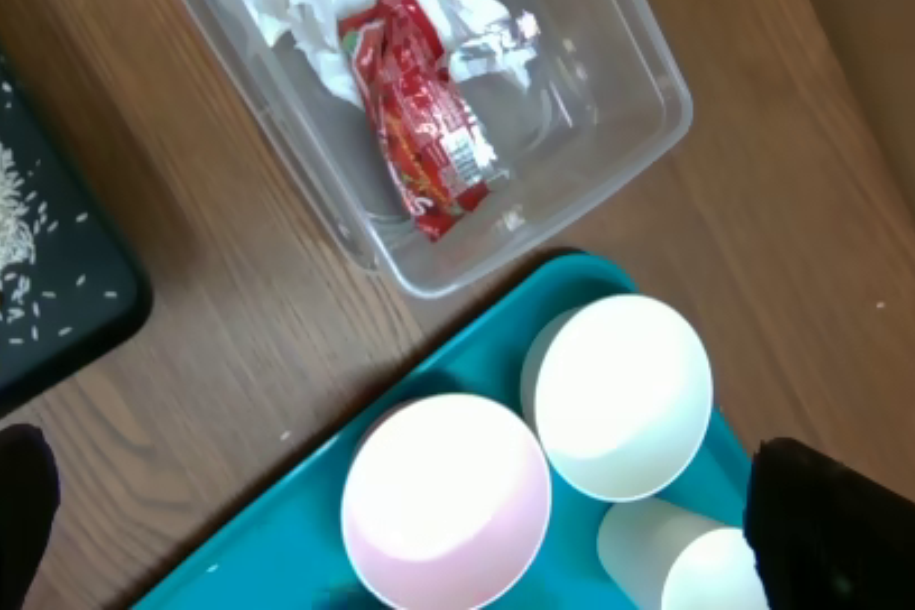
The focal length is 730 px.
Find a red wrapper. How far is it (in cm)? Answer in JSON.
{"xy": [438, 151], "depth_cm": 41.1}
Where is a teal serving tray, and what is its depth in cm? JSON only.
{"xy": [270, 564], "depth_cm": 41.1}
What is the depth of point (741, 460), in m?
0.496
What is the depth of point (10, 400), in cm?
37.2
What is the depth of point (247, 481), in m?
0.411
